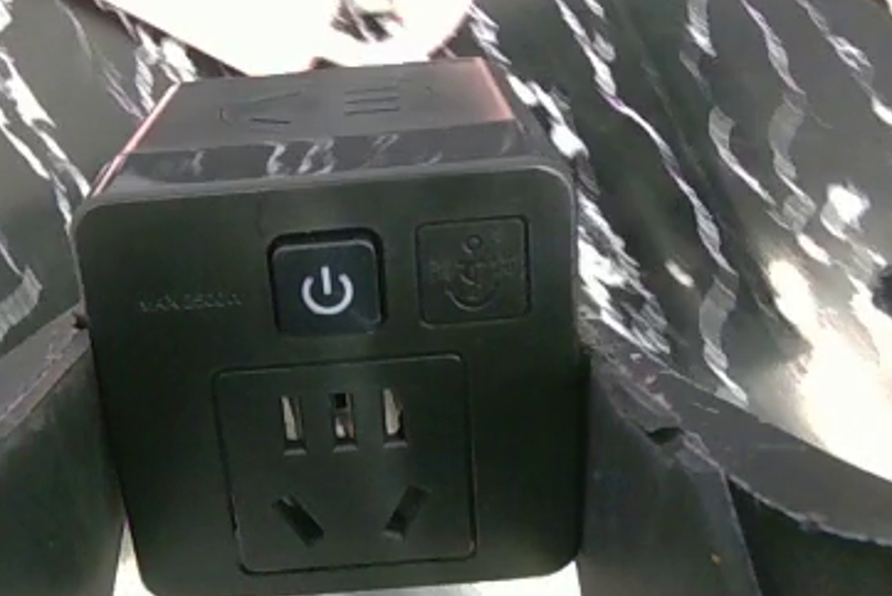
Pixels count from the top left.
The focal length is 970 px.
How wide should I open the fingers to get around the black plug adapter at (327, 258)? Approximately 59 millimetres.
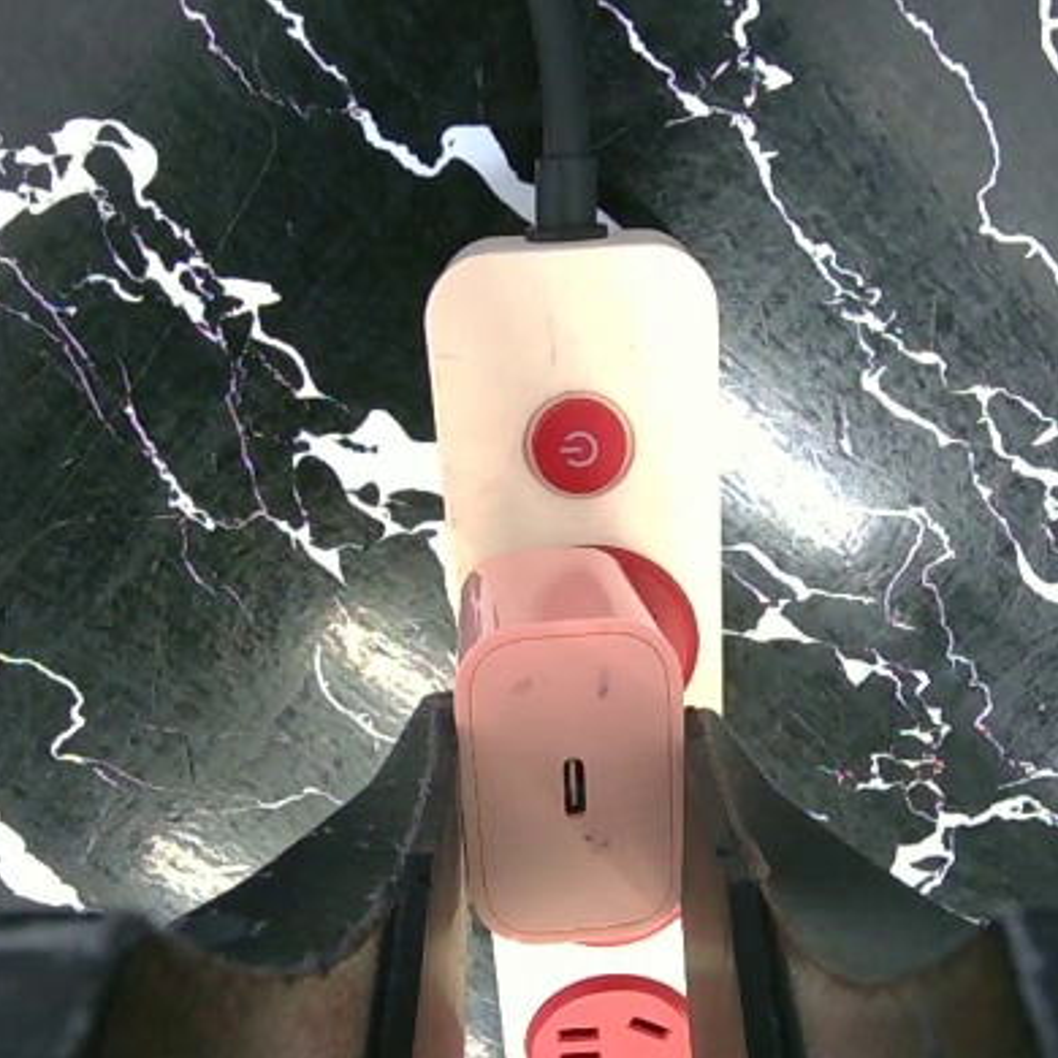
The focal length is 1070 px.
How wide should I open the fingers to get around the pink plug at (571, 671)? Approximately 26 millimetres.
